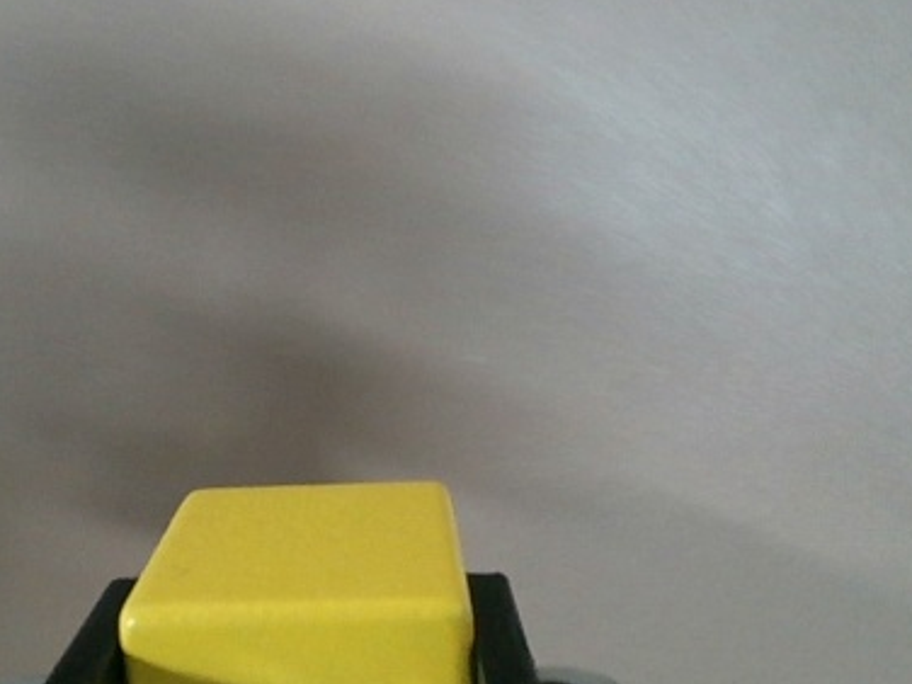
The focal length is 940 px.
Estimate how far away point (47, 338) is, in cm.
25.3
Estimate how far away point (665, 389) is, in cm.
24.1
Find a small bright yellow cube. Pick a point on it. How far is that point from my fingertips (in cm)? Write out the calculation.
Where the fingertips would meet: at (308, 622), depth: about 16.4 cm
Small bright yellow cube: at (297, 617), depth: about 13.0 cm
Forward = object depth - fingertip depth = 13.0 - 16.4 = -3.4 cm
Right of the fingertips: about 0.1 cm
Down from the fingertips: about -1.3 cm
Total distance = sqrt(forward^2 + right^2 + down^2) = sqrt((-3.4)^2 + 0.1^2 + (-1.3)^2) = 3.6 cm
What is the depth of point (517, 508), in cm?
24.9
